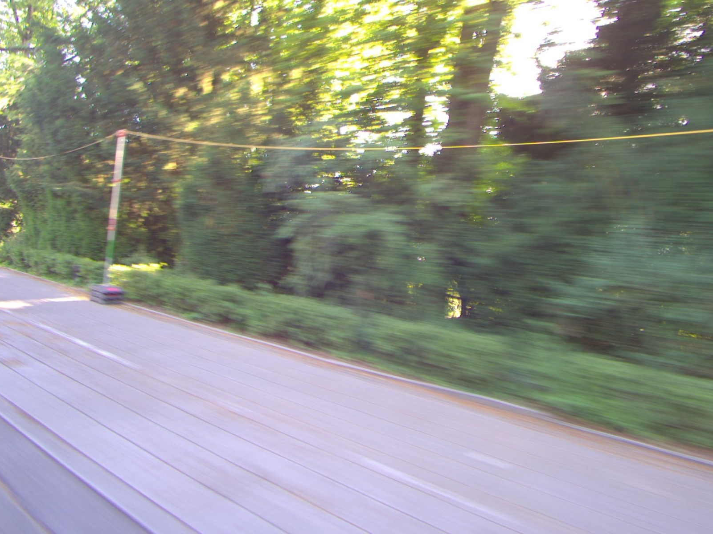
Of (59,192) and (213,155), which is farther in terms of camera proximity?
(59,192)

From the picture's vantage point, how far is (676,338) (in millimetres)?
4805

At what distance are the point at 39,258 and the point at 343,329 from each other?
37.0 feet

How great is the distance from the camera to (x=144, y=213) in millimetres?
14189

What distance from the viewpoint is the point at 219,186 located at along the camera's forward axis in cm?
934

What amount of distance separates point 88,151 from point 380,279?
9.08 meters

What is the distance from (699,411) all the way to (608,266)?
1.79 meters

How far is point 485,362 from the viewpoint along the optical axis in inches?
199

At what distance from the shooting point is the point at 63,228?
1294 centimetres

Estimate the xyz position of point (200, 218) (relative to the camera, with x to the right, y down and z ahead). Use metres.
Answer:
(-3.37, -1.01, 9.64)

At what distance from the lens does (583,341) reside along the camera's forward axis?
576 cm

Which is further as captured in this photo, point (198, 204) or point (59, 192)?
point (59, 192)

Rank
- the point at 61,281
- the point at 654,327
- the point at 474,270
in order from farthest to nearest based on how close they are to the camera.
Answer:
the point at 61,281 → the point at 474,270 → the point at 654,327

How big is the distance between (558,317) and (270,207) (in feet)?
19.1

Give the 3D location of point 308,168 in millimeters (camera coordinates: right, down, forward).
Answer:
(-871, -1723, 8080)

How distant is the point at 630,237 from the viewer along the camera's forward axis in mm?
5079

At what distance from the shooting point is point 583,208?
603cm

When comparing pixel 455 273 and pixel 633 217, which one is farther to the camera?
pixel 455 273

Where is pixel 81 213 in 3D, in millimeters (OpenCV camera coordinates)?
(-7716, -1429, 12610)

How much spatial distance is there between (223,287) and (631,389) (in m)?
7.80

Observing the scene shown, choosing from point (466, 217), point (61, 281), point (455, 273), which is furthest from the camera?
point (61, 281)

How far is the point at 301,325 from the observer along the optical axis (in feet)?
22.6

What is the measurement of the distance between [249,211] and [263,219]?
309mm
